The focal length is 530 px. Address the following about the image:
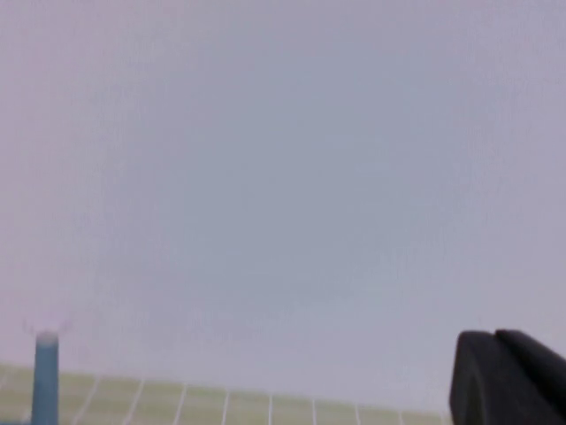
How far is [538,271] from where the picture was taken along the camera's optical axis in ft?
1.954

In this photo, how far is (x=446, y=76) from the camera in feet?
1.791

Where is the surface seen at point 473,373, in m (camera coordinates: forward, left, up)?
(0.098, -0.036, -0.028)

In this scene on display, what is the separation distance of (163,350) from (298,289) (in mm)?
172

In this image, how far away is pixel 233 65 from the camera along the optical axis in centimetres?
54.4

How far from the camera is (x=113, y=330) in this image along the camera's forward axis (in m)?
0.613

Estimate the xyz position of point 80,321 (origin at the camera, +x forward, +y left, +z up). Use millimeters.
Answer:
(611, 222, -116)

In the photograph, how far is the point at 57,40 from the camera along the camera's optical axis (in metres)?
0.534

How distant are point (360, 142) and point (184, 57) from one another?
200 mm

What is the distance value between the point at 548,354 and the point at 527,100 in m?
0.517

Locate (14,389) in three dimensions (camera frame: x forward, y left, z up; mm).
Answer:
(573, 279, -180)

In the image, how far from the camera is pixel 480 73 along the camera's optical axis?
1.787 ft

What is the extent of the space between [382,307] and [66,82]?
0.414 metres

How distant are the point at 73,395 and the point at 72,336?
6.9cm

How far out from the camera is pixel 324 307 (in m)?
0.606

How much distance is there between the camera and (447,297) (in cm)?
60.3

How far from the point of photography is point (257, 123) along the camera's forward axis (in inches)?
22.00

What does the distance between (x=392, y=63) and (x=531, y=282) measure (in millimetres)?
287
